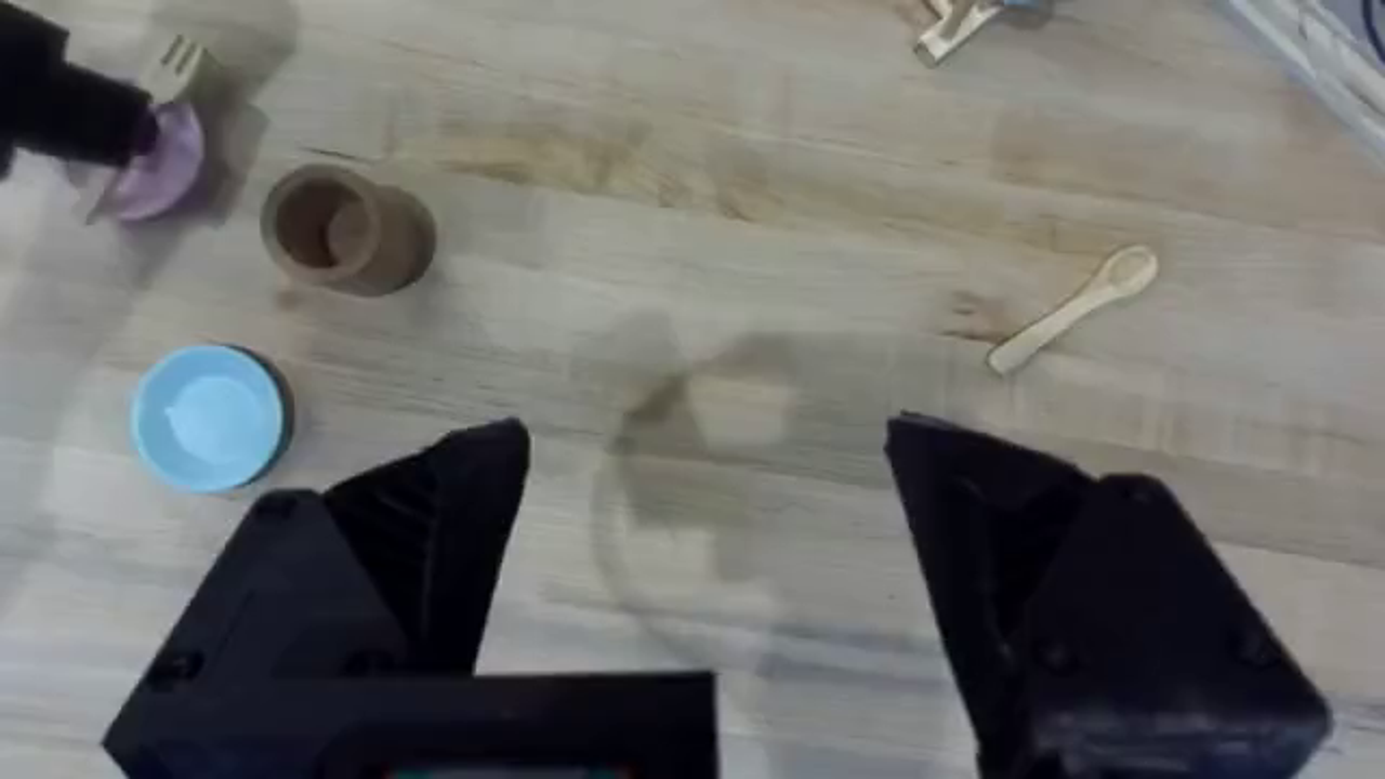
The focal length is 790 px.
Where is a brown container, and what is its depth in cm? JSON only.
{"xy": [343, 226], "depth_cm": 42.2}
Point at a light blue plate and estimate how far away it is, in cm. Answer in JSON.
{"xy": [208, 429], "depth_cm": 42.8}
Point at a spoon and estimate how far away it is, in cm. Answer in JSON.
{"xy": [1128, 271], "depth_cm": 44.4}
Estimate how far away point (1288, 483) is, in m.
0.45
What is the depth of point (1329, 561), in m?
0.45
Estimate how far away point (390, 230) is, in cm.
39.1
